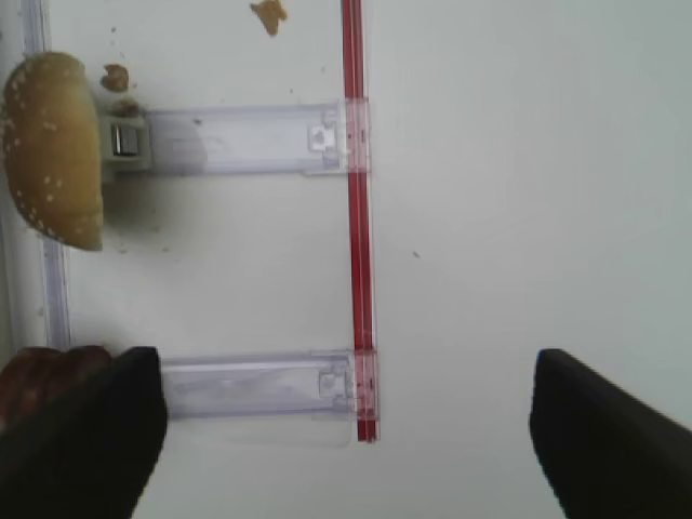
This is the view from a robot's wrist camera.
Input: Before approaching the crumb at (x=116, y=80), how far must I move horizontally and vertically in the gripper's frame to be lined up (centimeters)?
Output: 11.9 centimeters to the left / 5.1 centimeters up
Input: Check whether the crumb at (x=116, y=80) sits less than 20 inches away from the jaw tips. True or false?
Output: true
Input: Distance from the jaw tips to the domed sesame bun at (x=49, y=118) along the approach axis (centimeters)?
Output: 10.1 centimeters
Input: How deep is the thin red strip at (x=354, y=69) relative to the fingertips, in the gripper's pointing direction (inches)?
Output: 7.4 inches
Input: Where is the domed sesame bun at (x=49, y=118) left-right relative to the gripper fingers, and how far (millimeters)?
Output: 109 millimeters to the left
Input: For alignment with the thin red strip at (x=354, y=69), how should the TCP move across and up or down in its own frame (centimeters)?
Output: 0.4 centimeters to the right / 5.7 centimeters up
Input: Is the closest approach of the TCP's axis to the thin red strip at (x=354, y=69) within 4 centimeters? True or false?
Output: false
